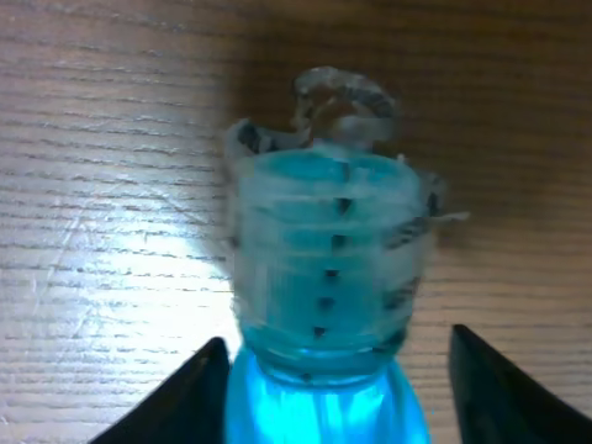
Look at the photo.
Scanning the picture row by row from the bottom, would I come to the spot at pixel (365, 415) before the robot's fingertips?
yes
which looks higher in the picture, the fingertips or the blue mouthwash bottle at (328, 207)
the blue mouthwash bottle at (328, 207)
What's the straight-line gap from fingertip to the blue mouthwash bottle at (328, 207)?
42mm
